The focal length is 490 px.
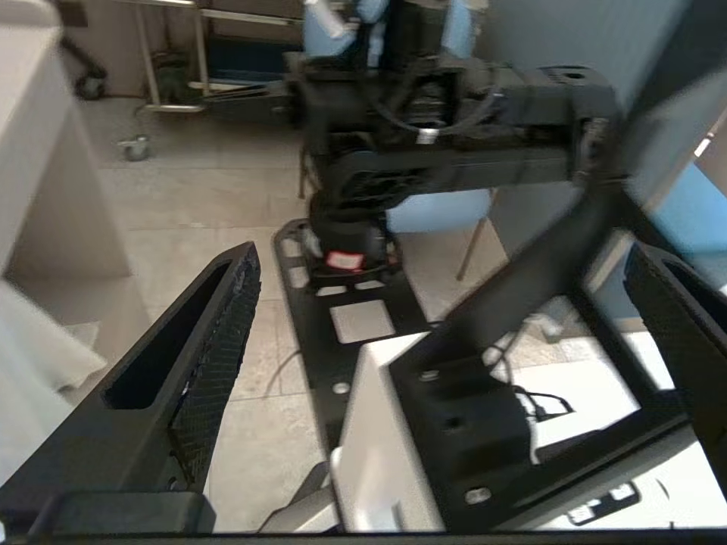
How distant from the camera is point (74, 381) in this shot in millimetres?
857

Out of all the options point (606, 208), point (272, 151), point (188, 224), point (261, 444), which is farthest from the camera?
point (272, 151)

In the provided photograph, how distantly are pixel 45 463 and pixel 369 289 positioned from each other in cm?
52.9

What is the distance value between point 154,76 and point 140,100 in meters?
0.374

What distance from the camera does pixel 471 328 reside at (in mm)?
227

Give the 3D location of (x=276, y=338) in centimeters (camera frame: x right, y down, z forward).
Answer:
(-25.6, 19.9, 150.4)

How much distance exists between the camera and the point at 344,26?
0.398 metres

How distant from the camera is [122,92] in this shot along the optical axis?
6.929ft

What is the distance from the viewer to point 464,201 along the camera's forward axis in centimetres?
141.3

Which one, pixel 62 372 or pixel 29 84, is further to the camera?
pixel 62 372

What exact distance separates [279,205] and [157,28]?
791 millimetres

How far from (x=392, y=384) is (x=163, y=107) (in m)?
1.932

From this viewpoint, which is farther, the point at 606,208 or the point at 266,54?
the point at 266,54

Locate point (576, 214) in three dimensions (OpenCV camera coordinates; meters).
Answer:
(0.089, -0.024, 0.198)

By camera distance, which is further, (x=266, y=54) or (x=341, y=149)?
(x=266, y=54)

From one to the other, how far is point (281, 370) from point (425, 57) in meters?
1.151

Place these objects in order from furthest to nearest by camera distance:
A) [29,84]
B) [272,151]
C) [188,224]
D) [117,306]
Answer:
[272,151] → [188,224] → [117,306] → [29,84]

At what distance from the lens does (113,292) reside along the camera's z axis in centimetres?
103.3

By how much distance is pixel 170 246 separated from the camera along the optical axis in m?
1.695

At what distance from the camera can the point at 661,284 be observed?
10.2 cm

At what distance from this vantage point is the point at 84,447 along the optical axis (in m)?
0.073

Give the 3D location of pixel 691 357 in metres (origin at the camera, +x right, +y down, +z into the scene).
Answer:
(0.064, 0.017, 0.090)

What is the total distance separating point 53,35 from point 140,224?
1.127 m
